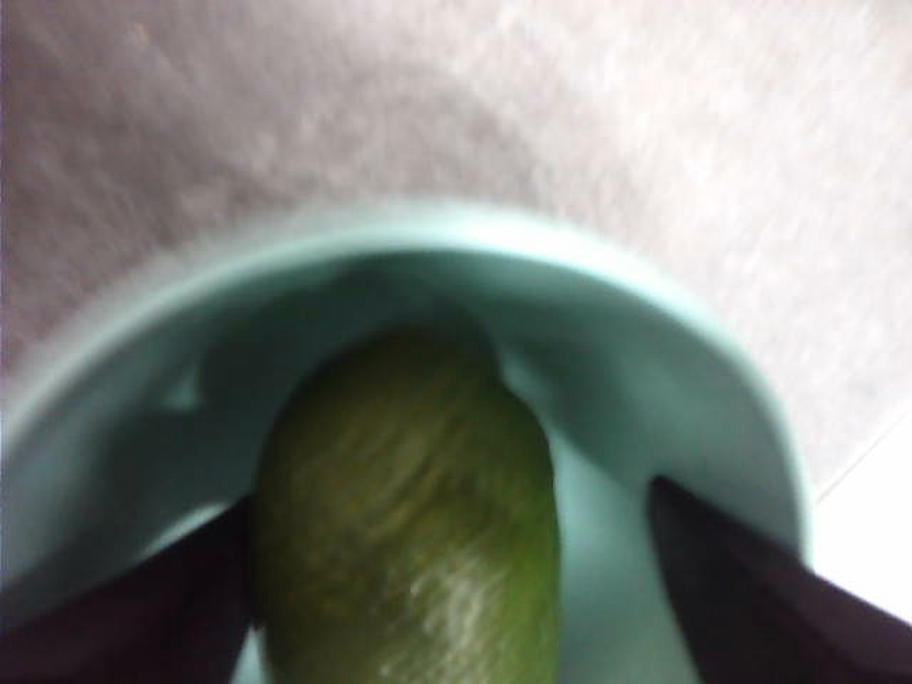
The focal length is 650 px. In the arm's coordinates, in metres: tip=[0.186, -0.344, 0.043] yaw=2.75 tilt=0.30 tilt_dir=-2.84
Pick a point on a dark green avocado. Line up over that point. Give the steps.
Dark green avocado: pixel (408, 526)
Spot straight below the gripper: (471, 498)
Gap right in the picture ≈ -0.017 m
Gap up in the picture ≈ 0.012 m, after correcting for the viewing angle (in raw pixels, the point is below the landing spot)
Picture right, in the arm's axes = (cos(yaw), sin(yaw)) = (cos(2.75), sin(2.75)) = (-0.924, 0.382)
Picture up, in the arm's axes = (-sin(yaw), cos(yaw)) = (-0.382, -0.924)
Move = gap right * picture right + gap up * picture up = -0.017 * (-0.924, 0.382) + 0.012 * (-0.382, -0.924) = (0.011, -0.018) m
Target = tip + move = (0.186, -0.344) + (0.011, -0.018) = (0.197, -0.362) m
Length of the move = sqrt(0.011^2 + (-0.018)^2) = 0.021 m
Lined up to begin with (within 0.02 m)? 0.021 >= 0.02, so no
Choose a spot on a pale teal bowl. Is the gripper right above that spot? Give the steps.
Pale teal bowl: pixel (429, 242)
Spot straight below the gripper: (471, 498)
Gap right in the picture ≈ -0.006 m
Gap up in the picture ≈ 0.048 m
Picture right, in the arm's axes = (cos(yaw), sin(yaw)) = (cos(2.75), sin(2.75)) = (-0.924, 0.382)
Picture up, in the arm's axes = (-sin(yaw), cos(yaw)) = (-0.382, -0.924)
Move = gap right * picture right + gap up * picture up = -0.006 * (-0.924, 0.382) + 0.048 * (-0.382, -0.924) = (-0.013, -0.047) m
Target = tip + move = (0.186, -0.344) + (-0.013, -0.047) = (0.173, -0.391) m
Length of the move = sqrt((-0.013)^2 + (-0.047)^2) = 0.049 m
Lined up (within 0.02 m)? 0.049 >= 0.02, so no
